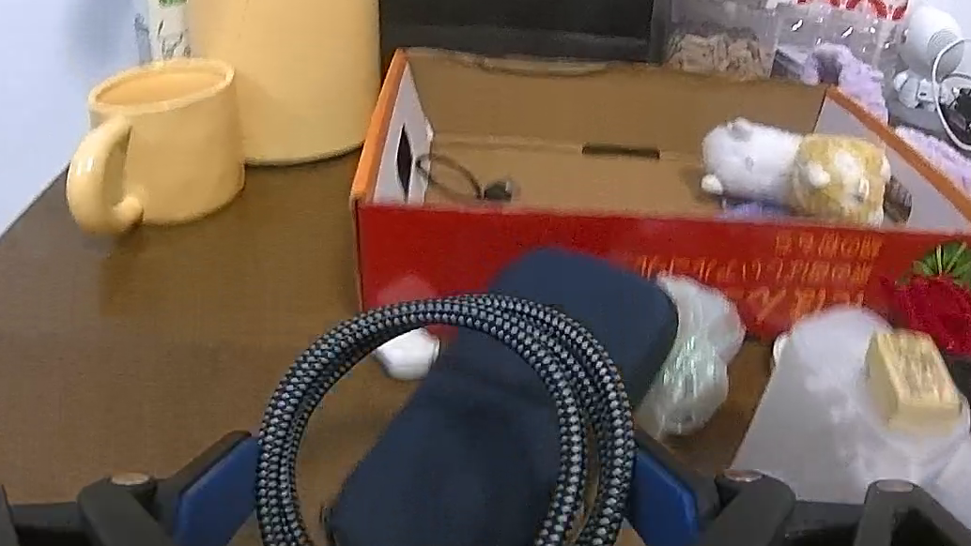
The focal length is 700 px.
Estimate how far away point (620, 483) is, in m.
0.123
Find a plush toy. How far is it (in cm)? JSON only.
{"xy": [816, 174], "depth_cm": 34.6}
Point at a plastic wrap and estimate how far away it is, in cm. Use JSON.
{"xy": [690, 386], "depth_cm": 24.5}
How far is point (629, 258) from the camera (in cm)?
28.7
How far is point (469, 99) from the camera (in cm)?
48.3
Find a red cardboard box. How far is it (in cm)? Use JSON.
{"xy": [602, 158], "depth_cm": 49.3}
